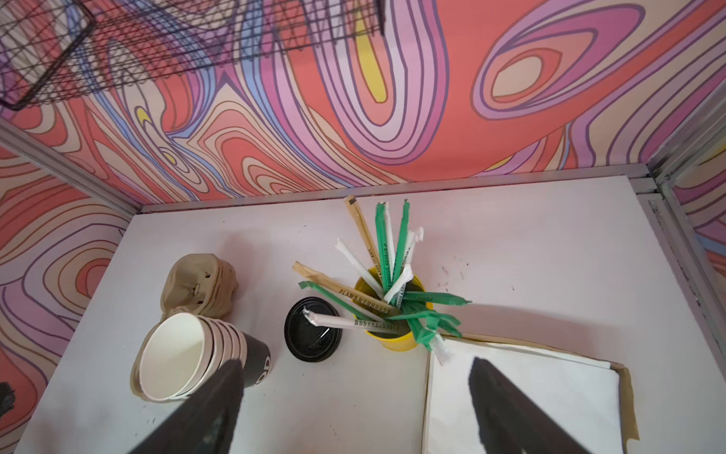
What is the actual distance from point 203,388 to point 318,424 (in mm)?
403

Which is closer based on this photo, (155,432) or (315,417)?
(155,432)

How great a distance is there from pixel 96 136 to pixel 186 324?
488mm

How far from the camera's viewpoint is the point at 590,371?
0.32 meters

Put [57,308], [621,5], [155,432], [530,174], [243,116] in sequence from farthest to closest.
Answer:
[57,308]
[530,174]
[243,116]
[621,5]
[155,432]

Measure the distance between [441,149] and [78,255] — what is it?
2.902ft

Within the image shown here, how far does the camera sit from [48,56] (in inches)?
16.06

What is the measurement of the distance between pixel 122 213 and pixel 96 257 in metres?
0.12

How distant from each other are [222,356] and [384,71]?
0.43 m

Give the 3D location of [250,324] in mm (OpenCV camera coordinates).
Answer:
(-213, 170, 500)

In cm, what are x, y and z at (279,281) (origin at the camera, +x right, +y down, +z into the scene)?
(-16.7, 10.1, 52.7)

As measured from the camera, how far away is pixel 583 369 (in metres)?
0.33

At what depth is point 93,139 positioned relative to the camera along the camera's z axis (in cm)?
55.1

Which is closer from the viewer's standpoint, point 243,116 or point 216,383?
point 216,383

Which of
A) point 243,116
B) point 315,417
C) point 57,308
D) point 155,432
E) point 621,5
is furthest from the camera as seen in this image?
point 57,308

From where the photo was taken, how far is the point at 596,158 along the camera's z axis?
49.7 centimetres

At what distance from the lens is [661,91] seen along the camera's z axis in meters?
0.39

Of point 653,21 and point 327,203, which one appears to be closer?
point 653,21

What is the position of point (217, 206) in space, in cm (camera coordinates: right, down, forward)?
(-37.7, -5.1, 67.8)

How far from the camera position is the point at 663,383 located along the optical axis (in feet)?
1.13

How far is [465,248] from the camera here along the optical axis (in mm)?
473

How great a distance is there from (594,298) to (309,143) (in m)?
0.52

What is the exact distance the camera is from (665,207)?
1.492 ft
